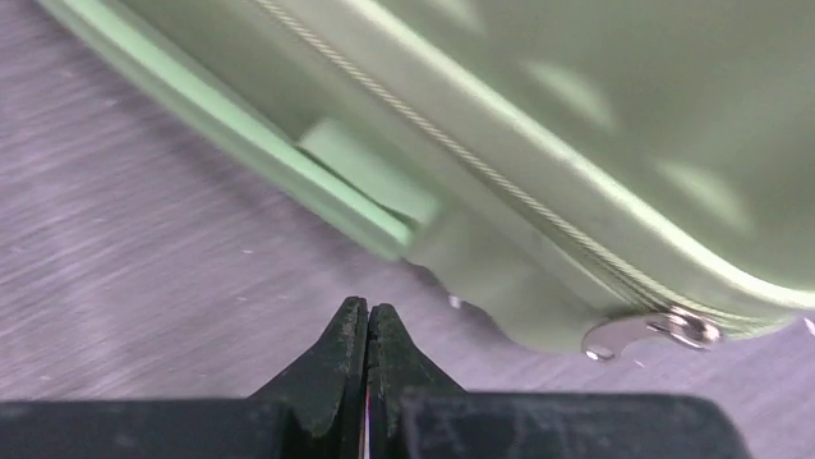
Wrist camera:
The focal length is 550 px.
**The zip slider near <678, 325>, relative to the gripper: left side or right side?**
right

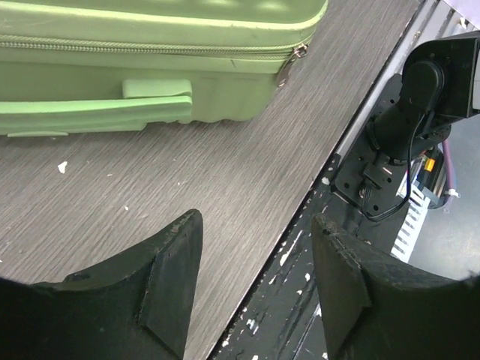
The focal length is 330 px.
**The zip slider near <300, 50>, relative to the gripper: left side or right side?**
right

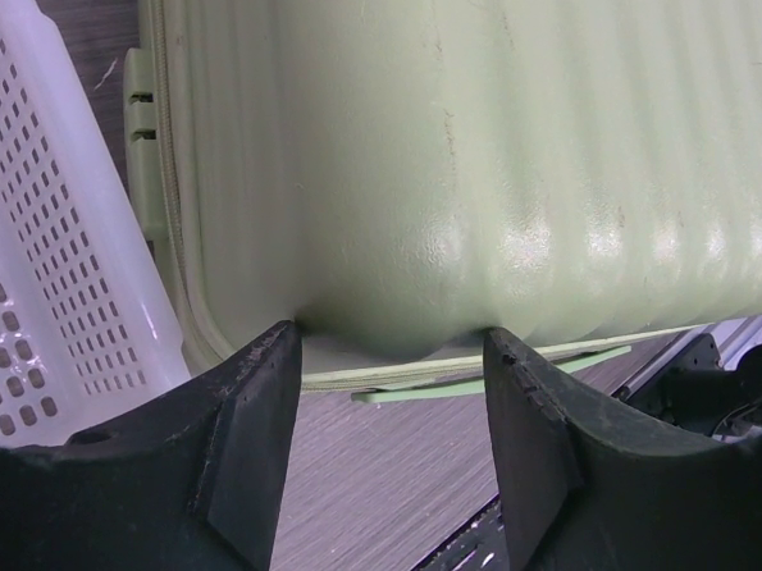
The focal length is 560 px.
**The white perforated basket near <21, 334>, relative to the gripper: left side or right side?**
left

